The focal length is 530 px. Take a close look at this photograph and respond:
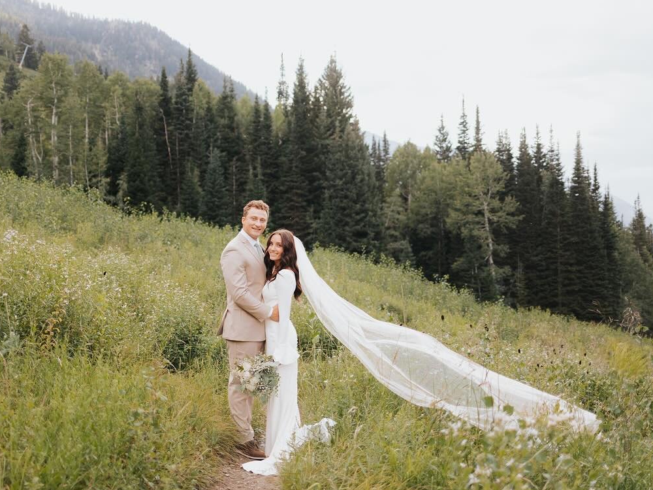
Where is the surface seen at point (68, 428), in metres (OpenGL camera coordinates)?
(-1.72, -1.22, -3.45)

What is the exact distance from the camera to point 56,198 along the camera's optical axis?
14.0 m

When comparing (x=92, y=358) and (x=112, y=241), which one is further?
(x=112, y=241)

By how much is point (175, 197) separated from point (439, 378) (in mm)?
51898

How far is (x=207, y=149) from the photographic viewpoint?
203ft

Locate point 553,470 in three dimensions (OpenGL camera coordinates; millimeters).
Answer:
(1369, -1364, -3385)

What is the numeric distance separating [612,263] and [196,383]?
62.2m

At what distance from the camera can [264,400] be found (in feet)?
17.4

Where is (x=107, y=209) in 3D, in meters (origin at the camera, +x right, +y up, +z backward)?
(-6.64, 1.08, -15.65)

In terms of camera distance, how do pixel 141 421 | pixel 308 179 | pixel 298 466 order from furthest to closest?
pixel 308 179
pixel 298 466
pixel 141 421

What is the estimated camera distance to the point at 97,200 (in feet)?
53.8

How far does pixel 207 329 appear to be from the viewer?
26.2 ft

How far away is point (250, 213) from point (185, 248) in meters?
9.05

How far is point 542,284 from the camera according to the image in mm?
56473

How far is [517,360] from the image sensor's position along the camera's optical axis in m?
6.84

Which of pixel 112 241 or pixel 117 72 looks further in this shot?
pixel 117 72

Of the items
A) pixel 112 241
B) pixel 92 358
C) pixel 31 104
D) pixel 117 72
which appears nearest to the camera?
pixel 92 358

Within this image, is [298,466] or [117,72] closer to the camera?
[298,466]

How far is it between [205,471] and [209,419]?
0.69 metres

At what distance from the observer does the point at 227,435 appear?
5.49 metres

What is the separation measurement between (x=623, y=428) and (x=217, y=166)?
4964 centimetres

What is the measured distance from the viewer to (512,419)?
4349 millimetres

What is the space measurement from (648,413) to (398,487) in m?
2.71
